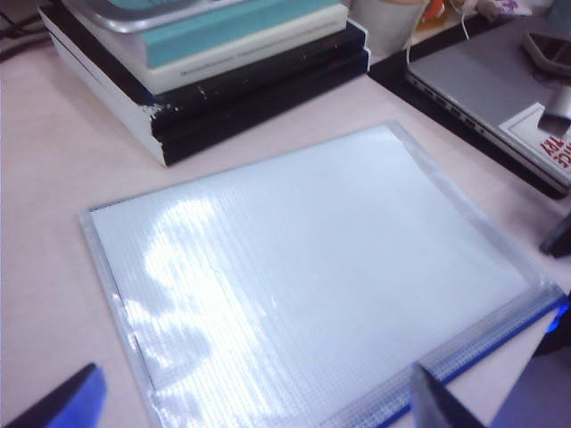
How far is the spot at pixel column 382, row 353 from where the picture was taken? Use meters. Just the number.
0.29
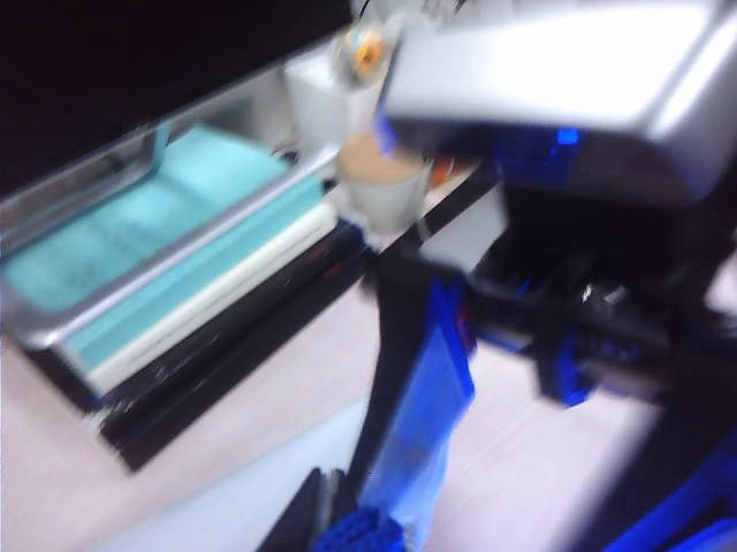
How far is the spot at pixel column 494, row 87 from where the picture was taken? Use meters. Just the number.
0.10
